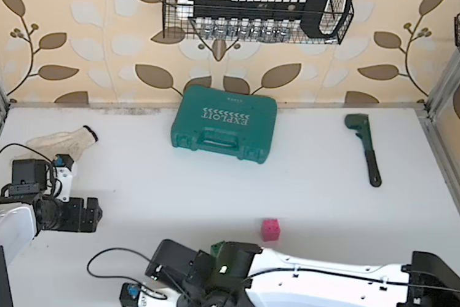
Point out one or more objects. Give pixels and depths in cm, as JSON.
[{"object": "green plastic tool case", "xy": [229, 122], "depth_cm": 112.9}]
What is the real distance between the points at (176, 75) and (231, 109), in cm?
17.2
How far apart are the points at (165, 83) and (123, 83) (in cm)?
11.2
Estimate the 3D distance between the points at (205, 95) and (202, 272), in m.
0.681
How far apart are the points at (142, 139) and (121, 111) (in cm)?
12.7
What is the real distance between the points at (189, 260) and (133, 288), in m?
0.114
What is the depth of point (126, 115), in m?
1.216
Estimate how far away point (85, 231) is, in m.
0.867
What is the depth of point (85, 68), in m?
1.171
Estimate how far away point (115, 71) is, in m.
1.175
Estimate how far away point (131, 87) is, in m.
1.221
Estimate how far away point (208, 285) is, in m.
0.576
